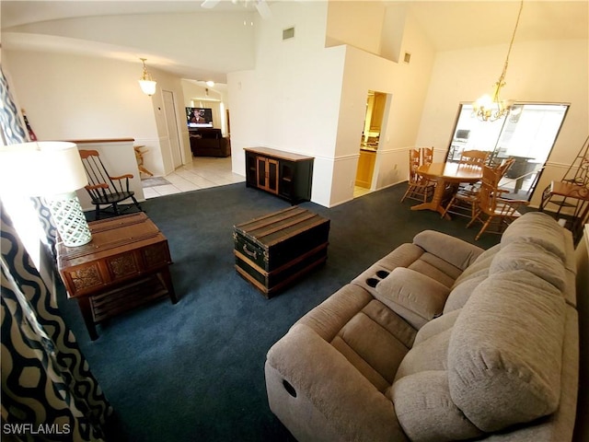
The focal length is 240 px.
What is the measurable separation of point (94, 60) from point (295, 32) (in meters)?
3.91

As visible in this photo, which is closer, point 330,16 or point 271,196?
point 330,16

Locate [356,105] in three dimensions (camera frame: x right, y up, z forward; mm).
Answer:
(1030, 1915, 4012)

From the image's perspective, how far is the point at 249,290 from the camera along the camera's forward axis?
2.32 m

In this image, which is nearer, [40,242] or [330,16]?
[40,242]

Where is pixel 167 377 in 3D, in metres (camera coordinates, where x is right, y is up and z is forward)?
(-0.82, -1.01, 1.56)

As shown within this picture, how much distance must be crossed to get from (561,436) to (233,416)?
141cm

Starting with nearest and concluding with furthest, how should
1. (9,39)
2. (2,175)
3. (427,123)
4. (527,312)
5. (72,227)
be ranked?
1. (527,312)
2. (2,175)
3. (72,227)
4. (9,39)
5. (427,123)

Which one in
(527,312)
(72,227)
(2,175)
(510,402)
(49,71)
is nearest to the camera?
(510,402)

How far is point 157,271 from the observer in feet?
6.36

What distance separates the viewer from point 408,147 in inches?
235

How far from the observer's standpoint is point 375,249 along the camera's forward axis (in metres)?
3.17

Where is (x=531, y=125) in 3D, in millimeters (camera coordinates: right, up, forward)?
(4994, 2007, 5098)

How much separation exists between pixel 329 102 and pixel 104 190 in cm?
362

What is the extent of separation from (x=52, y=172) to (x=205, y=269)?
1482mm

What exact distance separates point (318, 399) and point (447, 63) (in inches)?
272

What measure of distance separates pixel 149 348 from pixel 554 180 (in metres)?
6.97

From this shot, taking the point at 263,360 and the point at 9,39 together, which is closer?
the point at 263,360

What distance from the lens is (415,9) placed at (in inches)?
170

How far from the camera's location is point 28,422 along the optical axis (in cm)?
73

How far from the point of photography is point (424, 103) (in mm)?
5828

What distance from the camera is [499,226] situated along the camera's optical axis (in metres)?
3.78

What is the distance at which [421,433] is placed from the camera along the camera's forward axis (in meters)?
0.76
